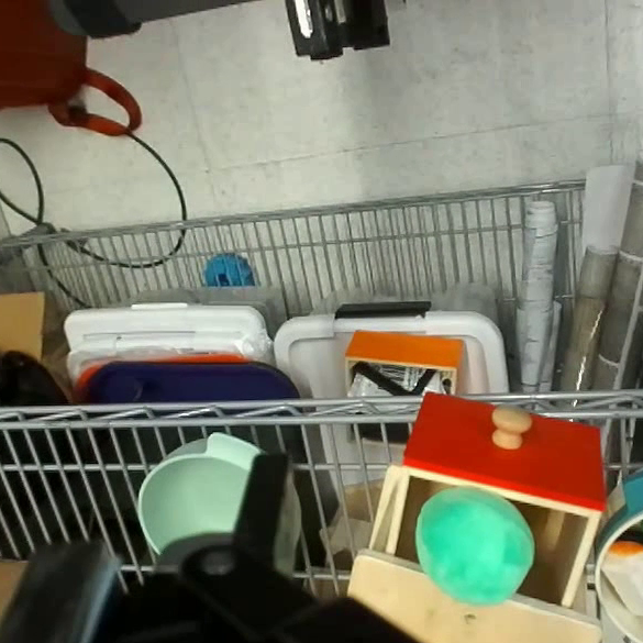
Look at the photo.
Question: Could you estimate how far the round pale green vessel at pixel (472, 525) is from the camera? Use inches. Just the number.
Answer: 16.9

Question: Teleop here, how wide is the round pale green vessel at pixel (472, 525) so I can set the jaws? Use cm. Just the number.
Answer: 6.5

